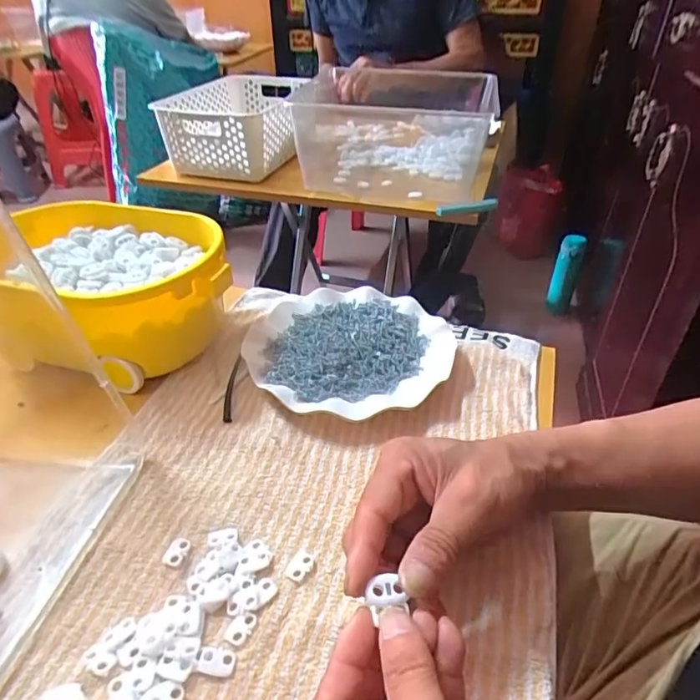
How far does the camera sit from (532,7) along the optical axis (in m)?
1.675

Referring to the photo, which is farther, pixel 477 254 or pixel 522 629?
pixel 477 254

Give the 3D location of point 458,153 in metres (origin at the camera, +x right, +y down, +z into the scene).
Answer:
(0.197, -0.357, 0.921)

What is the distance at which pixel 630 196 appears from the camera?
1259 mm

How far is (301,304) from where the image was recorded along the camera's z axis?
1.704ft

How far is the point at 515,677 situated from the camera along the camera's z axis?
0.266 m

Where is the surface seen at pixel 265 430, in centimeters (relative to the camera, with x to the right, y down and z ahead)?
(-6.8, 6.5, 40.6)

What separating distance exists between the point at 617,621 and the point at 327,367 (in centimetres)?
29.0

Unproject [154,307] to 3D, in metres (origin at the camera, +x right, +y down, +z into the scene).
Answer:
(-0.155, -0.033, 0.402)

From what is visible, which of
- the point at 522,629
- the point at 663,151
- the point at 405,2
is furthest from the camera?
the point at 405,2

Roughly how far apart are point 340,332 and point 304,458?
14.3 centimetres

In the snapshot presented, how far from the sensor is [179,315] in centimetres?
41.8

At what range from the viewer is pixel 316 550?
32.7 cm

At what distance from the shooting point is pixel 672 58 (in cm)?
90.3

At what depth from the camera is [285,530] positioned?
337mm

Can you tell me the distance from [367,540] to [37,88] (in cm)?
273.3

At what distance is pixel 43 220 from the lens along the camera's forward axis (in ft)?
1.705

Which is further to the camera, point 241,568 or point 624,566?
point 624,566

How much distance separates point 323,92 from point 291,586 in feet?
3.790

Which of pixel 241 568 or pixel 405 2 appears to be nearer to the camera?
pixel 241 568

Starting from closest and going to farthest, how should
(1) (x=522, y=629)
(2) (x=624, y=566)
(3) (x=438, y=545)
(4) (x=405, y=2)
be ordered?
(3) (x=438, y=545), (1) (x=522, y=629), (2) (x=624, y=566), (4) (x=405, y=2)

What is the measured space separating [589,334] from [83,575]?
1.512 meters

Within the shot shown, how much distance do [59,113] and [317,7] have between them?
61.37 inches
